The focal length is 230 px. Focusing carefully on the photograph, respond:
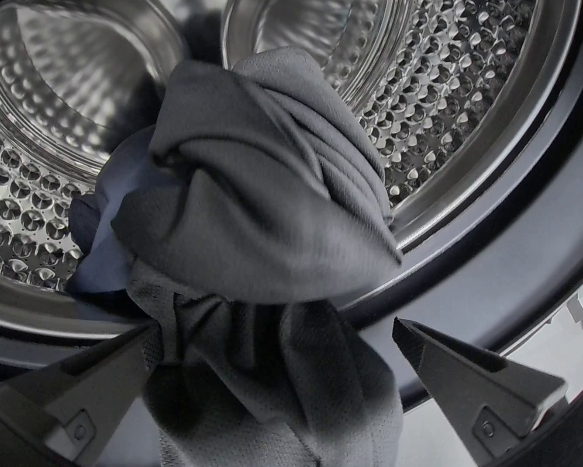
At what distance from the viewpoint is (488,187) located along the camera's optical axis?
0.263ft

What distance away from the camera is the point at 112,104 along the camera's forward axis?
17.0cm

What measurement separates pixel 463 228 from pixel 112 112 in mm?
308

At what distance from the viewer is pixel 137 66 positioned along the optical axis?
0.491 feet

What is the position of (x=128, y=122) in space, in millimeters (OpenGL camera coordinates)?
(-177, 117, -192)

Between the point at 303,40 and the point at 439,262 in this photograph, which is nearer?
the point at 439,262

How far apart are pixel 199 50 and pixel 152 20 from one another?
0.05m

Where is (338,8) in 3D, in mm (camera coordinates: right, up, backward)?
(57, 251, -180)

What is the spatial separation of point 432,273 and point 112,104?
1.011 ft

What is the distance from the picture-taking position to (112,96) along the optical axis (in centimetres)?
16.3

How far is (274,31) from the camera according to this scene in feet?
0.56

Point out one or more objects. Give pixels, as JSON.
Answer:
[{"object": "hanging cloth", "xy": [253, 208]}, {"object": "bluish cloth", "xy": [104, 224]}]

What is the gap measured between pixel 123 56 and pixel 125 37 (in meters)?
0.02

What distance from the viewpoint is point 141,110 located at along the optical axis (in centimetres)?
18.6

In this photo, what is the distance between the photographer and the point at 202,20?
133mm

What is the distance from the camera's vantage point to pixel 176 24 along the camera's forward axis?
0.13 metres
